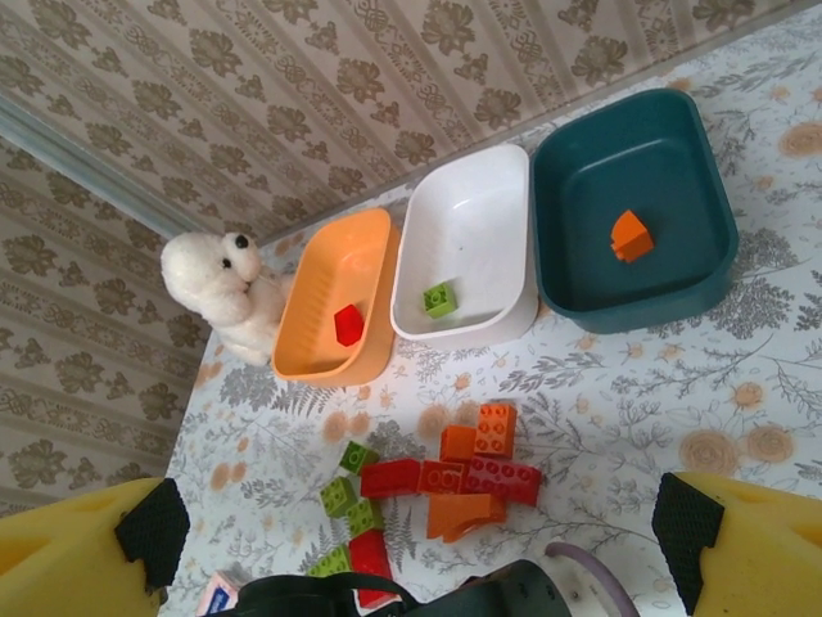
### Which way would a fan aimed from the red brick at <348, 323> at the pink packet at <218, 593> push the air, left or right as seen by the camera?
Left

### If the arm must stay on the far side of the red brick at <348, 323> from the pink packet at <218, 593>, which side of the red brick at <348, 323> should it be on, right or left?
Right

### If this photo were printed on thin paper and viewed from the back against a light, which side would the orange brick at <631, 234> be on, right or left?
Left

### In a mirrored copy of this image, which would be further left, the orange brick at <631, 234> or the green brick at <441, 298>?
The orange brick

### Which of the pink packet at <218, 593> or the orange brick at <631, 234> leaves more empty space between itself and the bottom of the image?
The orange brick

